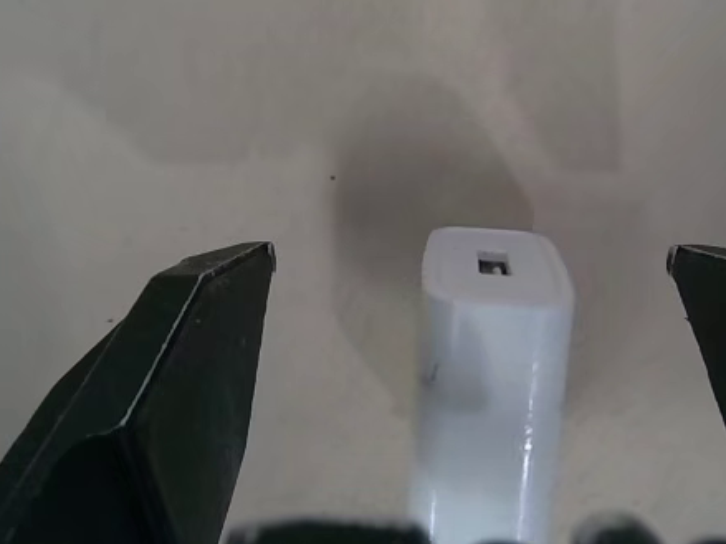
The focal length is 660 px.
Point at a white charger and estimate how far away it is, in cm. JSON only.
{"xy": [491, 381], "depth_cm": 9.2}
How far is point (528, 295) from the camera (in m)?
0.093
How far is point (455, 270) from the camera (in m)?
0.099
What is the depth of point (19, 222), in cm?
13.1
